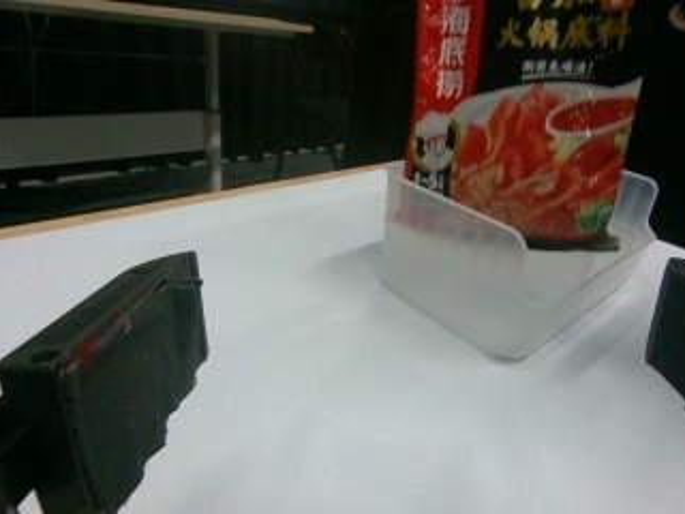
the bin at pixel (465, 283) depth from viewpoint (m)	0.292
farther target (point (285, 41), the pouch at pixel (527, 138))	point (285, 41)
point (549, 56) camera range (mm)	274
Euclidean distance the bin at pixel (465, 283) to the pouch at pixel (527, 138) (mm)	103
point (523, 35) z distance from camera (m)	0.276
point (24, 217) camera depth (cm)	175.8
